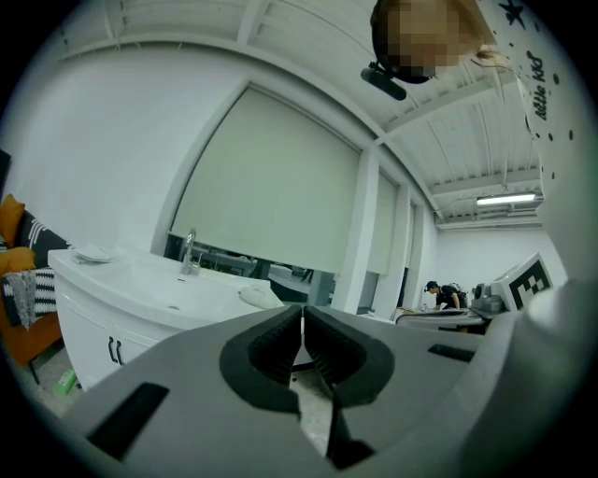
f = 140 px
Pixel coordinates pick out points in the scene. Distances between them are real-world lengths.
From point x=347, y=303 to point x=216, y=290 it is 1.1 metres.
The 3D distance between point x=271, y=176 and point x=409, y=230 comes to 2.6 metres.
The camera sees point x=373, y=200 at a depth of 1.5 metres.
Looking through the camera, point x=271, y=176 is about 1.1 metres away.
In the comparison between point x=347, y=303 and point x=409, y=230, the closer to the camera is point x=347, y=303.
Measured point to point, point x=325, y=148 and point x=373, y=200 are 0.8 metres apart.
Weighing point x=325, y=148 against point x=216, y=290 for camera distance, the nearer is point x=216, y=290.
